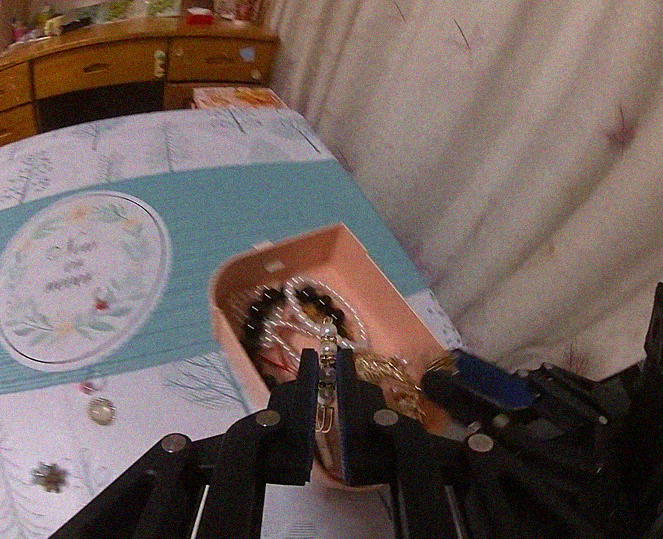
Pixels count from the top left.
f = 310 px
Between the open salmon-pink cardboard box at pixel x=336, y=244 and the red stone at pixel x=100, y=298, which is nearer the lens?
the red stone
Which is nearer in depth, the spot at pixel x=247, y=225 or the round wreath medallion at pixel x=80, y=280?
the round wreath medallion at pixel x=80, y=280
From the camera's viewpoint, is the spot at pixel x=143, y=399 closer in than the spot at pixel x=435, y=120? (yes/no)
yes
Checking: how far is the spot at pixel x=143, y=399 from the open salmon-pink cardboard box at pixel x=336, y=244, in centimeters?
20.9 cm
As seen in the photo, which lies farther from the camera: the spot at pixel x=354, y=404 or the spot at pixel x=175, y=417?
the spot at pixel x=175, y=417
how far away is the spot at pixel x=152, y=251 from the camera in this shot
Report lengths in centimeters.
24.8 cm
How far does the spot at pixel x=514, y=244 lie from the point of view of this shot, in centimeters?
32.5 cm
